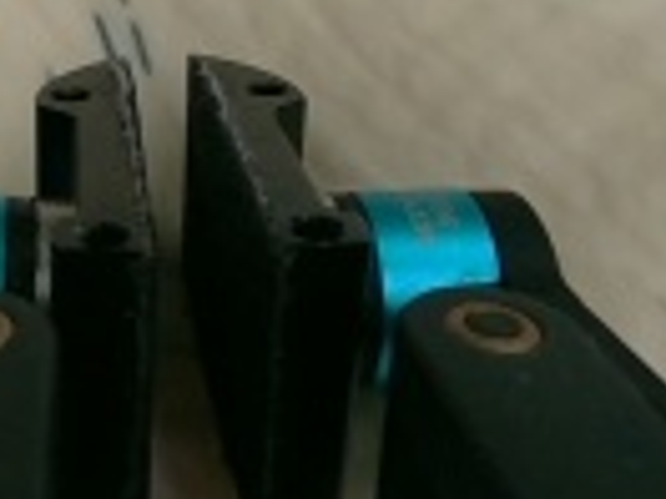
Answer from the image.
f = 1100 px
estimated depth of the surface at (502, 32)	10.7 centimetres
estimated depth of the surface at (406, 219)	8.4 centimetres
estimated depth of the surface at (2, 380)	6.3 centimetres
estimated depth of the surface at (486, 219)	8.6 centimetres
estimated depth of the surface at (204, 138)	9.4 centimetres
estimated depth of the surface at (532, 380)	7.0 centimetres
